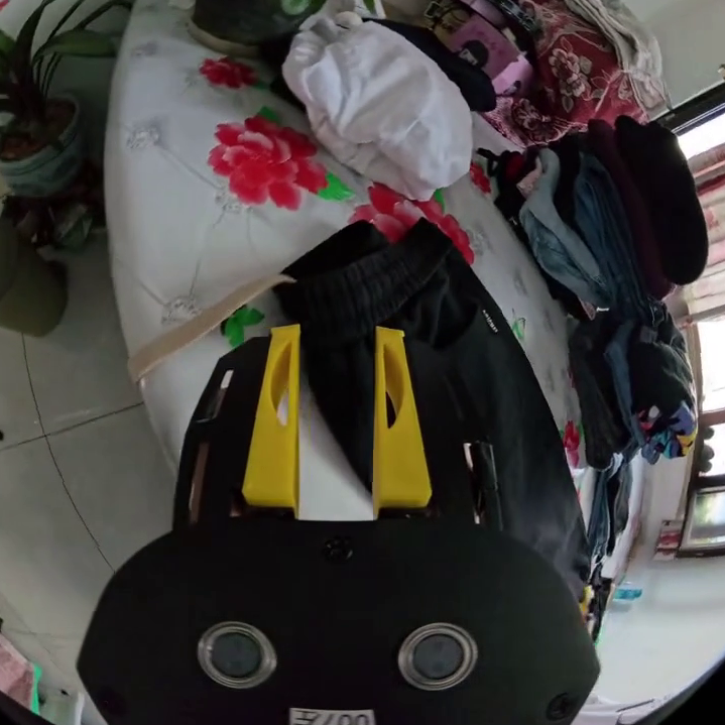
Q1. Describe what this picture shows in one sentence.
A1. A black gripper with yellow fingers is held over black elastic-waist clothing on a white surface printed with red flowers, with piles of folded clothes to the right and potted plants at the upper left.

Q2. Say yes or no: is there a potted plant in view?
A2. Yes, at the upper left.

Q3. Work out how far the point at (440, 121) is from the camera's viewpoint. Roughly is fine.
A3. The distance from the camera to the point at (440, 121) is 276 mm.

Q4. Estimate the camera's range to the point at (331, 185). Roughly is fine.
A4. The depth of the point at (331, 185) is 319 mm.

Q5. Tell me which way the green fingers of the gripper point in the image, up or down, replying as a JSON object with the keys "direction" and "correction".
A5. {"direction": "up", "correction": "The gripper's fingers are yellow, not green."}

Q6. How far is the white flowered bed @ (190, 139) from where the picture was taken? Roughly is fine.
A6. The depth of the white flowered bed @ (190, 139) is 219 mm.

Q7. How far back from the lens is the point at (234, 159)? Roughly is fine.
A7. The point at (234, 159) has a depth from the camera of 249 mm.

